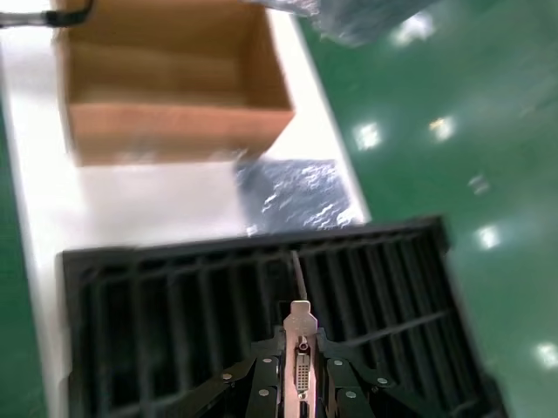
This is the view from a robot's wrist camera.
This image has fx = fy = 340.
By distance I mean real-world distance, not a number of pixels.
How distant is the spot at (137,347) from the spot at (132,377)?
They're about 3.3 cm apart.

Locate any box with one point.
(175,88)

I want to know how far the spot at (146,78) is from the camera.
Roughly 56.8 cm.

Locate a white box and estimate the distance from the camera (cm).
I don't see a white box.

